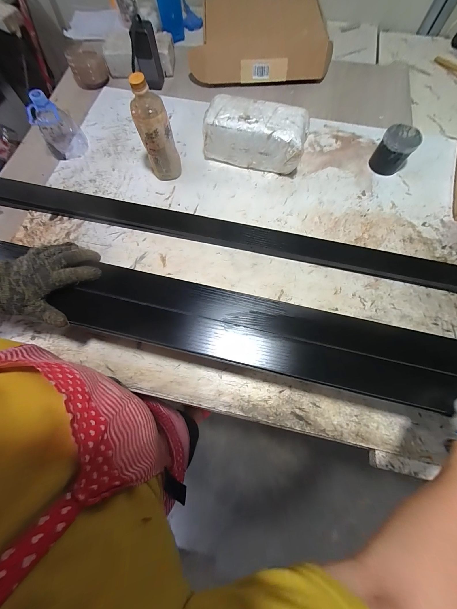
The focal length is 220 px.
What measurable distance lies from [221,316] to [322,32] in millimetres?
900

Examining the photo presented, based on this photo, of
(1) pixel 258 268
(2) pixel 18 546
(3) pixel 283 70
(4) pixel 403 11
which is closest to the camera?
(2) pixel 18 546

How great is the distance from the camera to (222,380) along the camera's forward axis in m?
0.43

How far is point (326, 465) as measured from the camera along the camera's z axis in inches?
42.98

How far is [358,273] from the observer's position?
49.8 centimetres

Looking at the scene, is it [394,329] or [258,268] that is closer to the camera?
[394,329]

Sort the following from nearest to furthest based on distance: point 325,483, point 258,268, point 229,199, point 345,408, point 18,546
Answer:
point 18,546
point 345,408
point 258,268
point 229,199
point 325,483

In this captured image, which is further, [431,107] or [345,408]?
[431,107]

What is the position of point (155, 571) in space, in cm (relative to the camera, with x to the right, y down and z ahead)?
(-4.7, 17.4, 14.5)

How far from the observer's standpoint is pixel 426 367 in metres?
0.33

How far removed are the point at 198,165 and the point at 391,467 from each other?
2.632 ft

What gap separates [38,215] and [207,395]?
61.5 centimetres

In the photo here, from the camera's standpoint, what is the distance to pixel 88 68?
698 mm

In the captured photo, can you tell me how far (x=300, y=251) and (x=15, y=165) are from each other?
3.009ft

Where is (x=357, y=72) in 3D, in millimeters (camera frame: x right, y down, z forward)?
(417, -751, 720)

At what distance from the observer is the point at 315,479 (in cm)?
106.2

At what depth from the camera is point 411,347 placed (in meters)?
0.34

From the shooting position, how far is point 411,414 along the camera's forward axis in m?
0.41

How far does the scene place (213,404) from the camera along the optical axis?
414 mm

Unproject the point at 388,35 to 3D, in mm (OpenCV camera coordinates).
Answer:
(569, -956, 792)

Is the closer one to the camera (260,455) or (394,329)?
(394,329)

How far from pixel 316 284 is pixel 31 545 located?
51.3 centimetres

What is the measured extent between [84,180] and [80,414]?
2.139 ft
